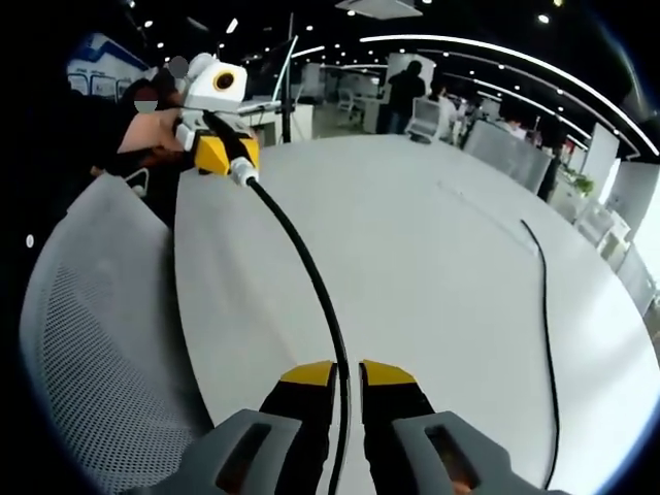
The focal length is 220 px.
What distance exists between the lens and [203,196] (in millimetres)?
385

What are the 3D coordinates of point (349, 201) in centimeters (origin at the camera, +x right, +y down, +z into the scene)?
(2.0, -9.9, 38.5)

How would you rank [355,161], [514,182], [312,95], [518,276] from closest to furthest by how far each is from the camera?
[518,276] < [355,161] < [514,182] < [312,95]

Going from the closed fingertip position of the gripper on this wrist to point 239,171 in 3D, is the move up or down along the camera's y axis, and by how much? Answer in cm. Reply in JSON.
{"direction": "up", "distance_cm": 12.8}

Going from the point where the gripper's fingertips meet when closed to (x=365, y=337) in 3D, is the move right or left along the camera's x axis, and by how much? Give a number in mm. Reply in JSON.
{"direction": "right", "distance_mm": 23}

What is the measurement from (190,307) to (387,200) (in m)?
0.365

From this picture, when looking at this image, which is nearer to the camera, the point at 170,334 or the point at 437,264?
the point at 170,334

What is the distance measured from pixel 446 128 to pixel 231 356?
328.3 centimetres

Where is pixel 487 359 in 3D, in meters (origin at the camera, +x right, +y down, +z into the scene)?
(0.165, 0.113, 0.182)

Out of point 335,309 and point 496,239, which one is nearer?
point 335,309

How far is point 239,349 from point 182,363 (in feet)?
0.308

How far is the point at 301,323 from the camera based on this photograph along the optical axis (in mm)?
210

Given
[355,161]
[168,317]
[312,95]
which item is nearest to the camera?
[168,317]

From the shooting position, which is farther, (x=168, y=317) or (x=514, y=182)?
(x=514, y=182)

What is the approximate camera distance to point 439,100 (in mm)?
2026

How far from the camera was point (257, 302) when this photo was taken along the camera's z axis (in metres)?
0.223

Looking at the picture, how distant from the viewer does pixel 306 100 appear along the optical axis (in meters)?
4.481

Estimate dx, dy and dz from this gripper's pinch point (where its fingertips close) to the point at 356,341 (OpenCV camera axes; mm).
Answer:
(14, 20, 74)

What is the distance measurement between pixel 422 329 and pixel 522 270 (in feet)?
0.836

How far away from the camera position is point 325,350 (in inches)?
7.54

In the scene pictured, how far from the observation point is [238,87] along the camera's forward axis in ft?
0.617

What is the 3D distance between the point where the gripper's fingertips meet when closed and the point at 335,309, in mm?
100

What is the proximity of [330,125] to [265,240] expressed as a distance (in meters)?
4.474

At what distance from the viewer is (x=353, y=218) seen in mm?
346

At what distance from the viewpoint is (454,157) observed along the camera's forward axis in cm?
74.6

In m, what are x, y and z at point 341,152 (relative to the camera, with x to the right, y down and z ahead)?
(0.012, -0.309, 0.597)

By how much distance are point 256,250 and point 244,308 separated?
0.092 metres
